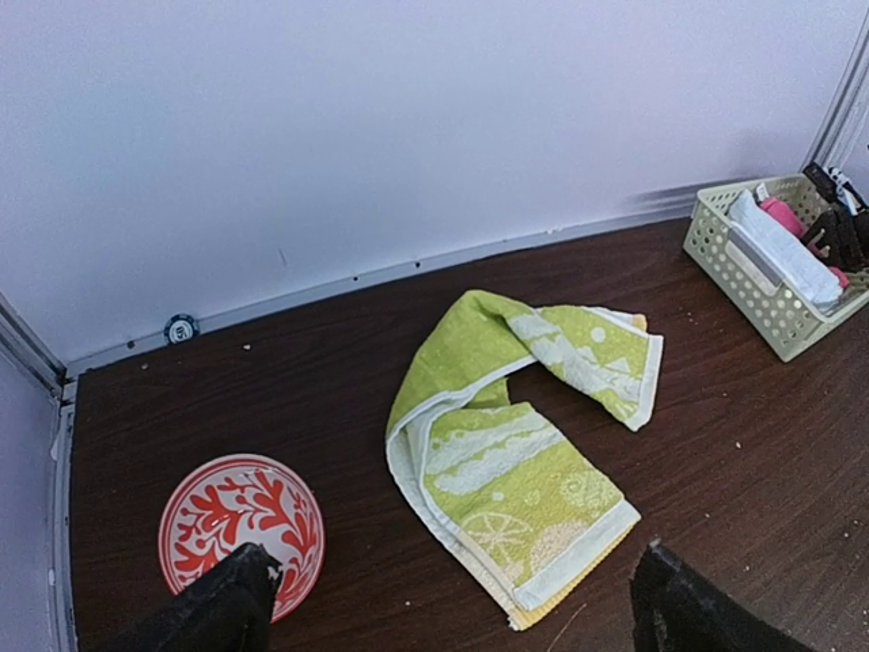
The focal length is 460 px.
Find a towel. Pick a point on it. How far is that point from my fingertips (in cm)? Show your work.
Where the fingertips would meet: at (451, 576), depth: about 9.3 cm
Towel: at (505, 492), depth: about 31.9 cm
Forward = object depth - fingertip depth = 31.9 - 9.3 = 22.6 cm
Right of the fingertips: about 4.2 cm
Down from the fingertips: about 5.8 cm
Total distance = sqrt(forward^2 + right^2 + down^2) = sqrt(22.6^2 + 4.2^2 + 5.8^2) = 23.7 cm
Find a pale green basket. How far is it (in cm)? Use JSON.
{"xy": [789, 322], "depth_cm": 37.8}
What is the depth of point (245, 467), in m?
0.280
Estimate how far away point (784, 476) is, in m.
0.327
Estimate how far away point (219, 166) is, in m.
0.334
